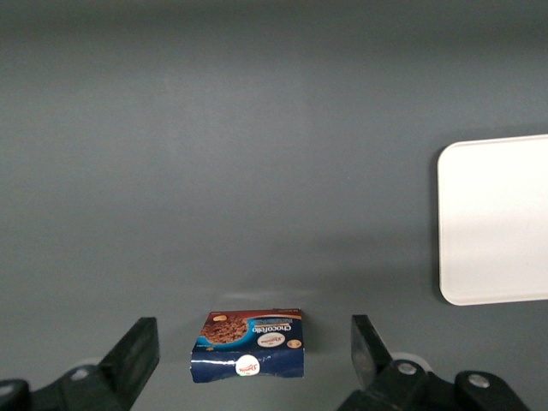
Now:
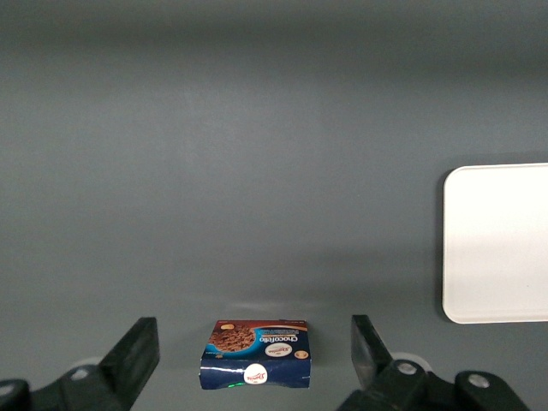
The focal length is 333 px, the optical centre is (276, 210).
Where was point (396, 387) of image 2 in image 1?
on the gripper
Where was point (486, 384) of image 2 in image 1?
on the gripper
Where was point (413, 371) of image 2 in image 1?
on the gripper
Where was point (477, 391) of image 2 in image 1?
on the gripper
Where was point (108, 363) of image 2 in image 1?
on the gripper
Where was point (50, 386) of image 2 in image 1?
on the gripper
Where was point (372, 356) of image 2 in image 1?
on the gripper
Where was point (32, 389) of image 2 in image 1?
on the gripper
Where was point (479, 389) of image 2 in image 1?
on the gripper
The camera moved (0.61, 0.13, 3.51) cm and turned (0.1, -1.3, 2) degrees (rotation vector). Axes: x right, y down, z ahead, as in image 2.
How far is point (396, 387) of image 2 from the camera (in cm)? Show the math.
Same point in image 1: it moves with the camera, so can't triangulate
Depth ~ 9.3 cm
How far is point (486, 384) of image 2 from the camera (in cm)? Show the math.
Same point in image 1: it moves with the camera, so can't triangulate
Depth ~ 9.2 cm
